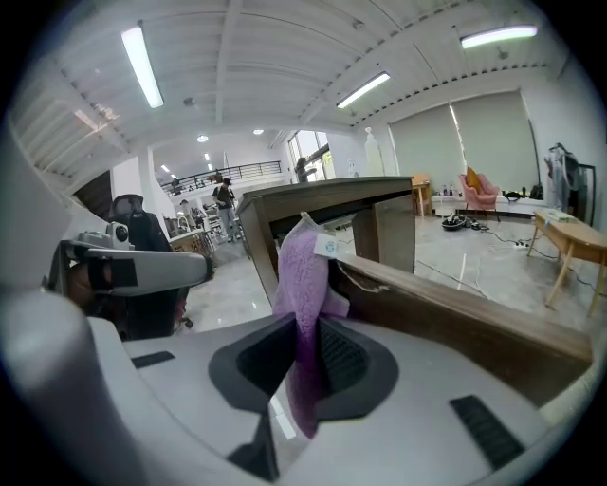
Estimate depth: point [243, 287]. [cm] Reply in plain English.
Point [243, 287] is at a depth of 156.6 centimeters.

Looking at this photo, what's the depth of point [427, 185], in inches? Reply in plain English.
Point [427, 185] has a depth from the camera of 100.3 inches.

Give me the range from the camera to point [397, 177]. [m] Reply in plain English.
The distance from the camera to point [397, 177] is 0.526 meters.

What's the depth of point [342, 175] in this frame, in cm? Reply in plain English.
Point [342, 175] is at a depth of 481.1 centimeters.

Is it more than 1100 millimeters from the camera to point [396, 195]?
No.

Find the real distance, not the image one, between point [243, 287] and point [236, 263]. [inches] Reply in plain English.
distance from point [243, 287] to point [236, 263] is roughly 44.9 inches

